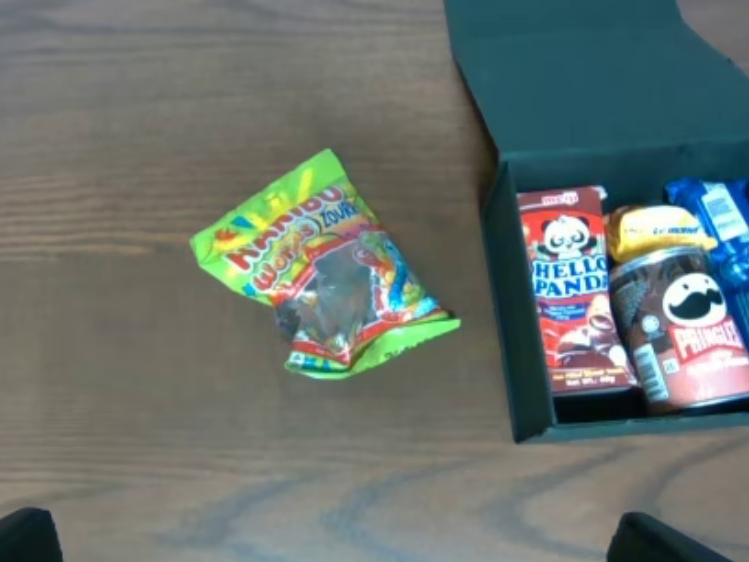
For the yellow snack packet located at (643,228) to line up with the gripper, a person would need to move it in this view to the left.
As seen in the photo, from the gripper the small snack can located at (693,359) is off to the right.
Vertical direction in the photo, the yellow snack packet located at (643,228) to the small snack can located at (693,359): down.
